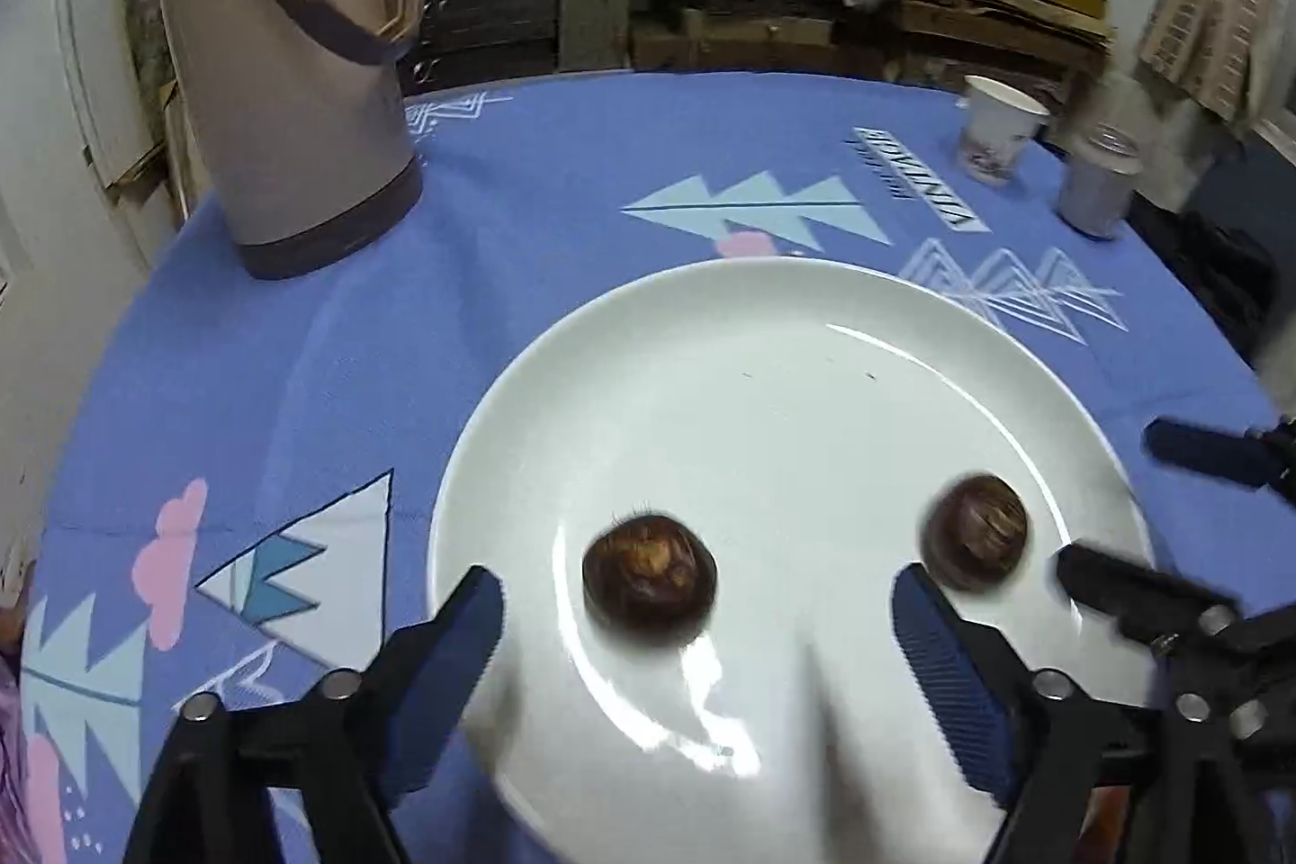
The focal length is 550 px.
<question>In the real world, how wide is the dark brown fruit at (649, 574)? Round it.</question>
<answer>4cm</answer>
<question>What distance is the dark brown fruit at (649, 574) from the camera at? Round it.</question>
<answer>Somewhere near 16cm.</answer>
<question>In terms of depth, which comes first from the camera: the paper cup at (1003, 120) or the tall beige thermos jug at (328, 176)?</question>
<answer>Pretty sure it's the tall beige thermos jug.</answer>
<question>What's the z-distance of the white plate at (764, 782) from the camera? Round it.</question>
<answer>Depth: 14cm.</answer>
